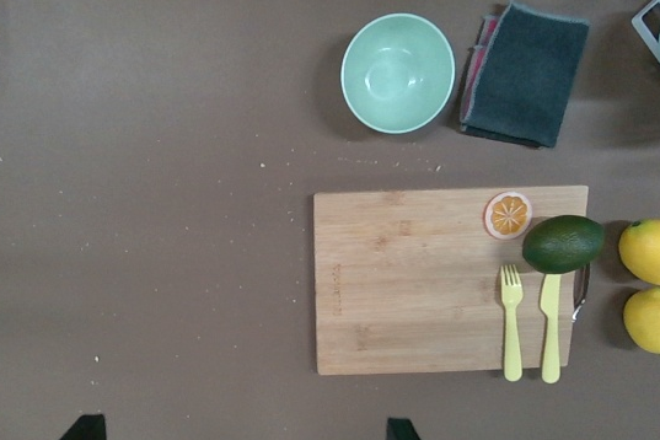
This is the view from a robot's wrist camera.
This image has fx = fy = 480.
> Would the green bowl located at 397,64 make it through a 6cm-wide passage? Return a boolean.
false
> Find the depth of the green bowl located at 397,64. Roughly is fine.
53cm
